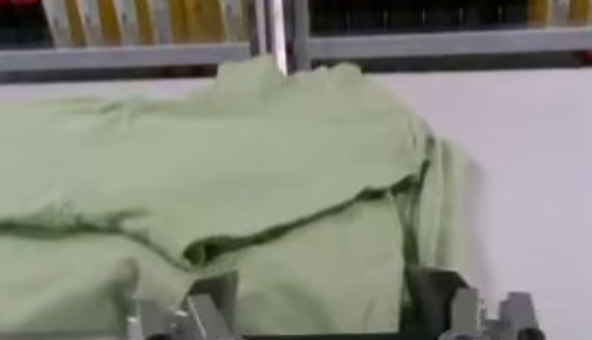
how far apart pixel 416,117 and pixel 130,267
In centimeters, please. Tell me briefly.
Just about 25.5 centimetres.
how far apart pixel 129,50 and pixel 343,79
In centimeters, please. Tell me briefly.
Just about 72.8 centimetres.
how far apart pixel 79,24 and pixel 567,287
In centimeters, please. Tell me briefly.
Just about 112.4 centimetres.
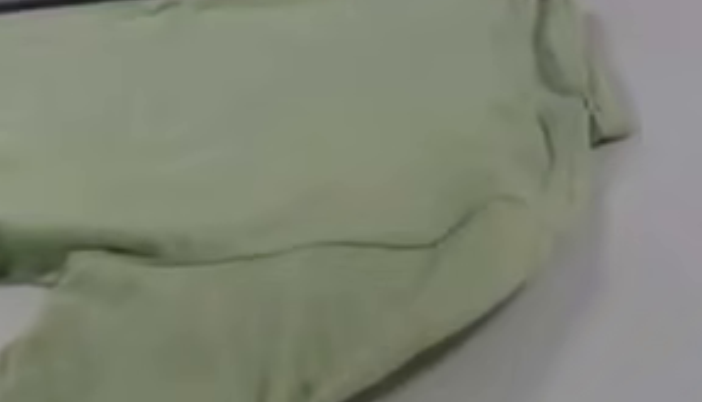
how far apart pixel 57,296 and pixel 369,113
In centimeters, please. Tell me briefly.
Just about 20.8 centimetres.
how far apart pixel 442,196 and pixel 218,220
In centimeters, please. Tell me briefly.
Just about 9.6 centimetres.
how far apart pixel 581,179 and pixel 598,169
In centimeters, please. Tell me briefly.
Just about 1.8 centimetres.
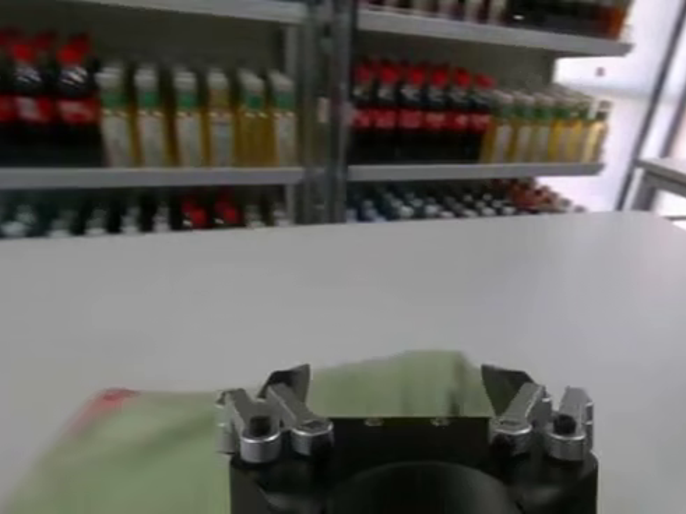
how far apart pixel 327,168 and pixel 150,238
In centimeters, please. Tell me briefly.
Just about 55.6 centimetres.
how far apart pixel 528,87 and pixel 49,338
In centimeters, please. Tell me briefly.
Just about 147.7 centimetres.
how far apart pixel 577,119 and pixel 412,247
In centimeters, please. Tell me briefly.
Just about 103.5 centimetres.
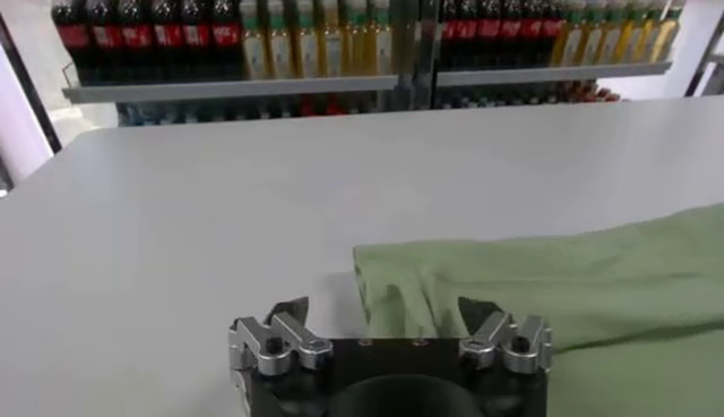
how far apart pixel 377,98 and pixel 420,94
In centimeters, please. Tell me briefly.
Just about 23.8 centimetres.
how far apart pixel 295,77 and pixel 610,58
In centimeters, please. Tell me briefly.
Just about 103.7 centimetres.
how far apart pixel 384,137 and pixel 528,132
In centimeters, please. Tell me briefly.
Just about 22.5 centimetres.
